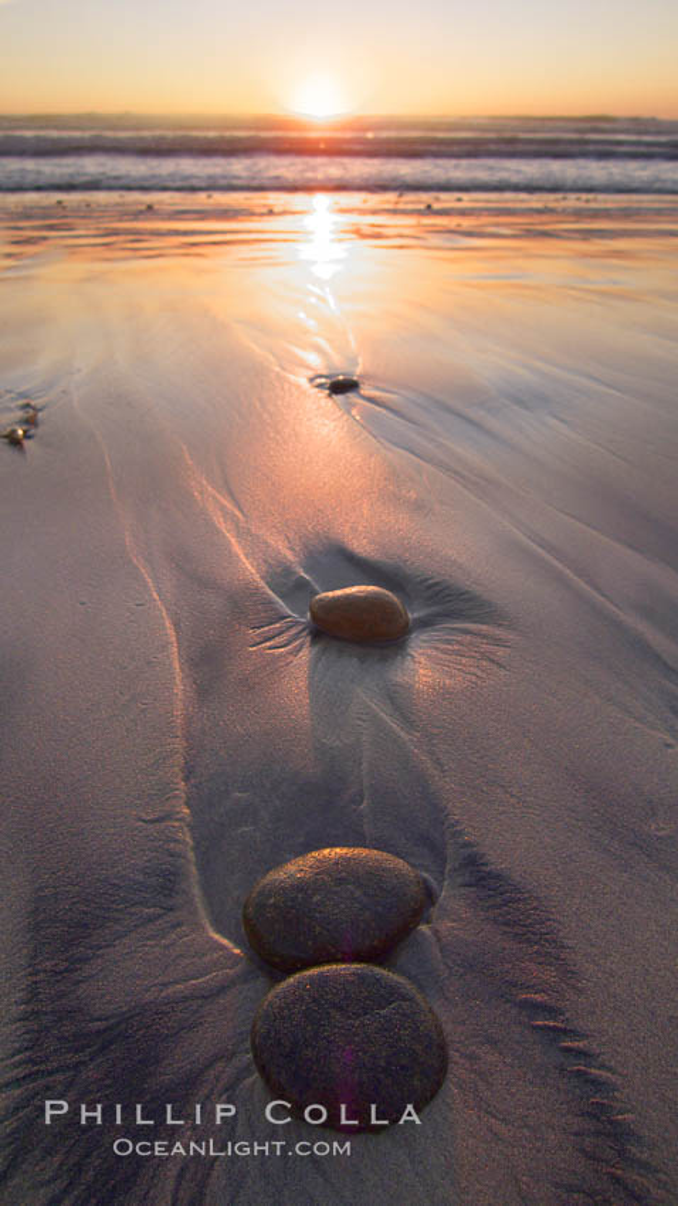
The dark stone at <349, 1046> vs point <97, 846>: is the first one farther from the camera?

Nope

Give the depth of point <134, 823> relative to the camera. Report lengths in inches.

Roughly 21.6in.

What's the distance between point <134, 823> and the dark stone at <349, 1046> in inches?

Approximately 8.7in.

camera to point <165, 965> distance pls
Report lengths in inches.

It's roughly 18.4in from the lens.

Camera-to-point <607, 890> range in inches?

Maybe 20.1in.

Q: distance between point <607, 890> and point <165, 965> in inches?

Just about 11.3in.

